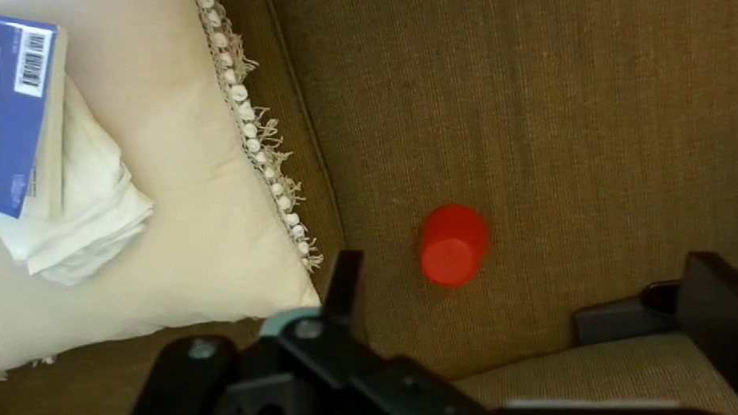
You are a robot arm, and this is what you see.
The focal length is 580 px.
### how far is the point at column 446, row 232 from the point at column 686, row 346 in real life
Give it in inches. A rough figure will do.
12 in

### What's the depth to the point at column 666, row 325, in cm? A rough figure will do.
65 cm

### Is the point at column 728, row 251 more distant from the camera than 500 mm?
yes

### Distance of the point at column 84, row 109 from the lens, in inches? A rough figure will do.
20 in

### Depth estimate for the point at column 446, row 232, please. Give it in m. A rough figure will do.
0.61 m

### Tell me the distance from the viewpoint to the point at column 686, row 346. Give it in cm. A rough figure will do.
62 cm

